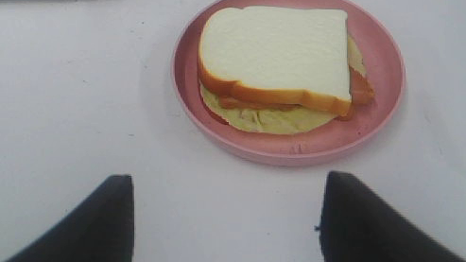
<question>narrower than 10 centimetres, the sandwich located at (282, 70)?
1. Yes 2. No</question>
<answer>2</answer>
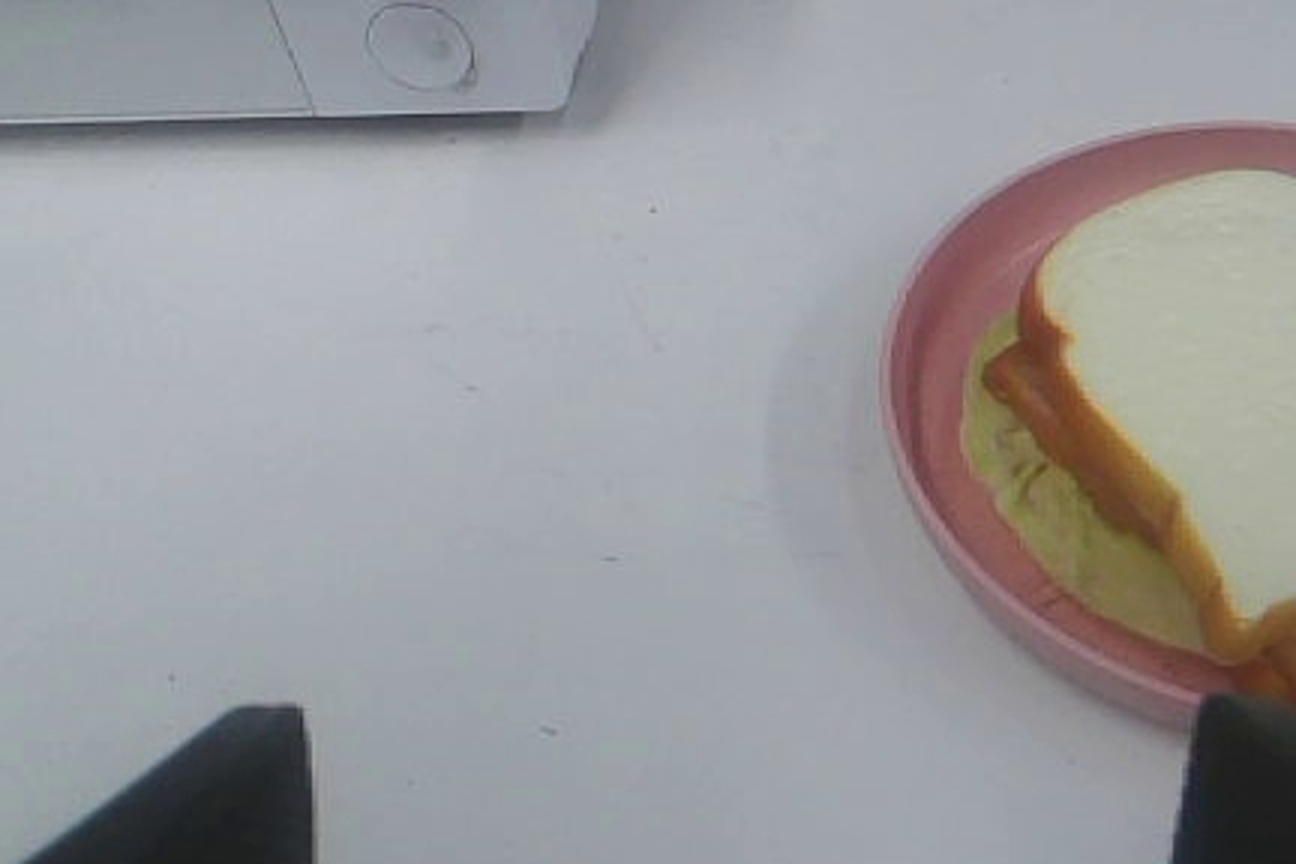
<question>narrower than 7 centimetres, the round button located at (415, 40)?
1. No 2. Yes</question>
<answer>2</answer>
